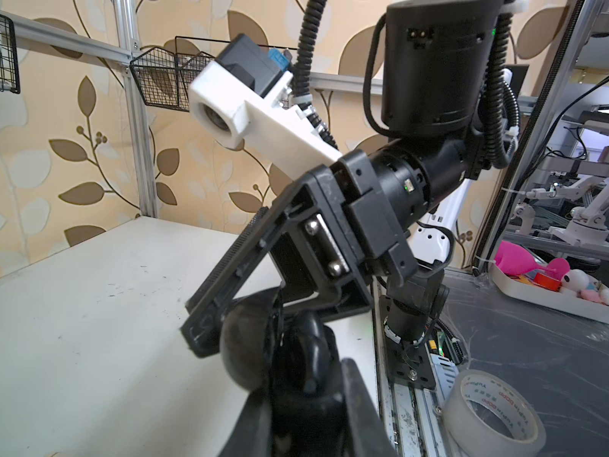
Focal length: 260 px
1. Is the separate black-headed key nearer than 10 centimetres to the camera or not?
This photo doesn't show any separate black-headed key.
2. distance from camera to point (507, 267)? I need it in cm. Tell me briefly.
Point (507, 267) has a depth from the camera of 65.8 centimetres.
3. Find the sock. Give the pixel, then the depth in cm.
I don't see the sock anywhere in the frame.
